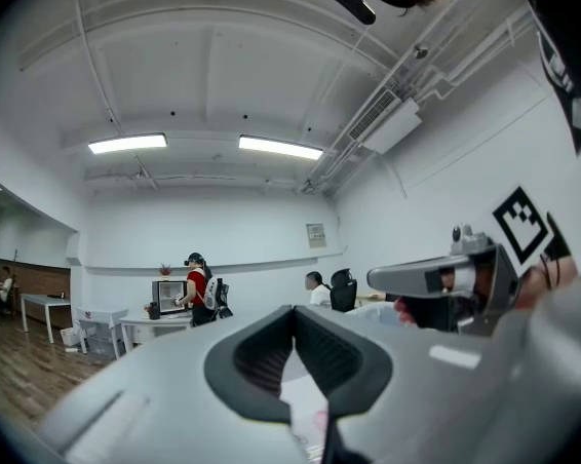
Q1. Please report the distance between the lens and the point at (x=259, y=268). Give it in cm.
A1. I'd say 286.5 centimetres.

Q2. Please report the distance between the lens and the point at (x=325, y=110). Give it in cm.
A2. I'd say 194.8 centimetres.

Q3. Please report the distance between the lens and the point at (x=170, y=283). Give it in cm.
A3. I'd say 195.4 centimetres.

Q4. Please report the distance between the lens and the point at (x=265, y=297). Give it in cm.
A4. I'd say 276.3 centimetres.

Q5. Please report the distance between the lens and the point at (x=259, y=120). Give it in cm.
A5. I'd say 200.9 centimetres.

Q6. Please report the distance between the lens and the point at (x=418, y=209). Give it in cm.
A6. I'd say 194.8 centimetres.

